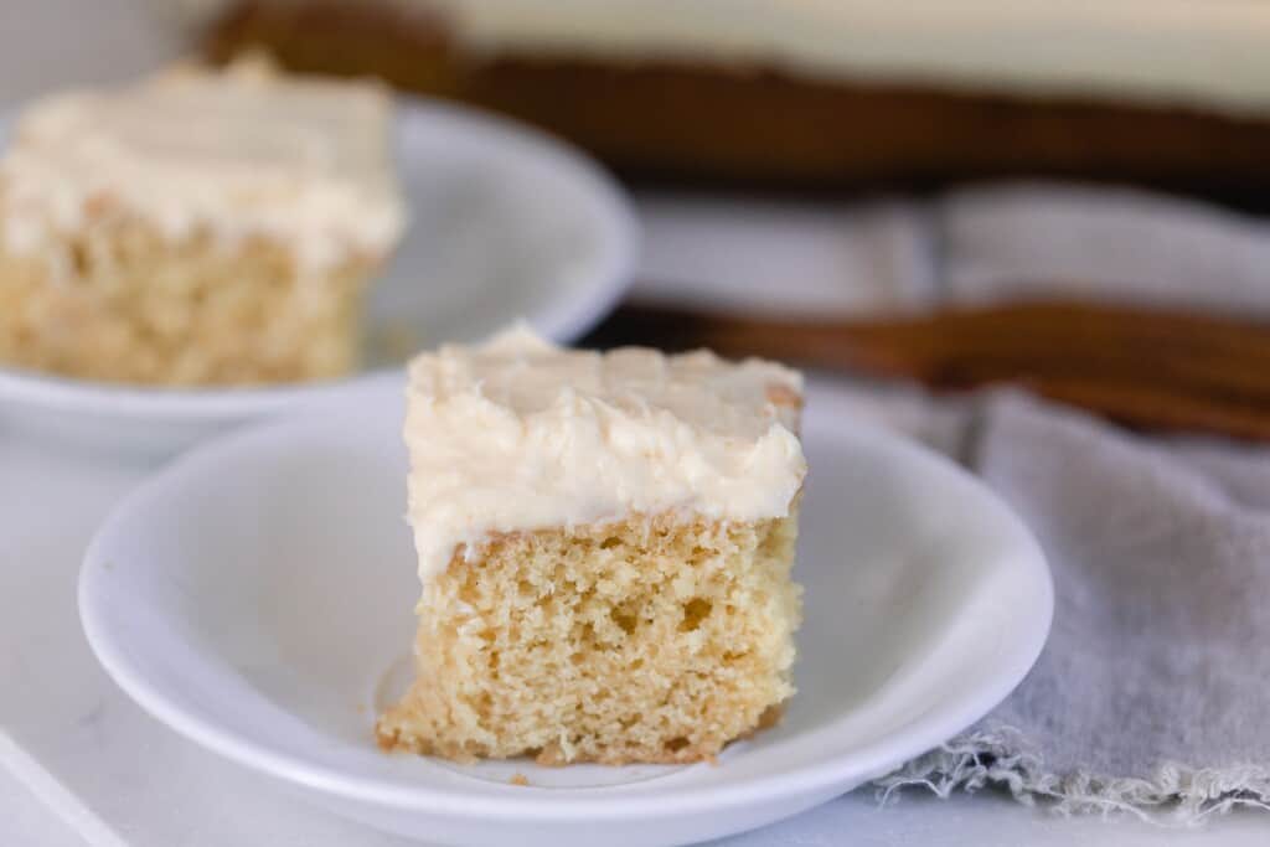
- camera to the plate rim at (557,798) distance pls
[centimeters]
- about 34.5 cm
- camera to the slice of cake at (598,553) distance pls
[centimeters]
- about 38.0 cm
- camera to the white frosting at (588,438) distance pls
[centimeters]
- about 37.7 cm
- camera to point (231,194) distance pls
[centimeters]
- about 49.8 cm
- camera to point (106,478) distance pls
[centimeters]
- about 48.1 cm
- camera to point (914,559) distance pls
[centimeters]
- about 42.0 cm
